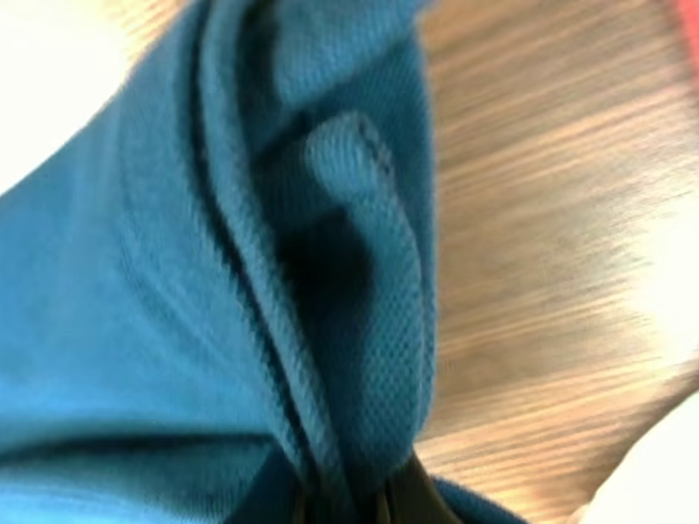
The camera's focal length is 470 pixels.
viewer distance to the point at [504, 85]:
118 mm
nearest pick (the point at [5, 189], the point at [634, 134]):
the point at [634, 134]
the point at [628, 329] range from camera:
139 mm
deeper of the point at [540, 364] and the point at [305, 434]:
the point at [540, 364]
